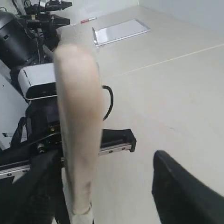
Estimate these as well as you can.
### Estimate the real-world distance between the spot at x=47, y=143 and the white sheet seen at x=121, y=30.
roughly 124 cm

### Estimate the camera's range to the white sheet seen at x=121, y=30.
I'd estimate 135 cm.

### Which one is more distant from the lens: the spot at x=153, y=208 or the spot at x=132, y=98?
The spot at x=132, y=98 is farther.

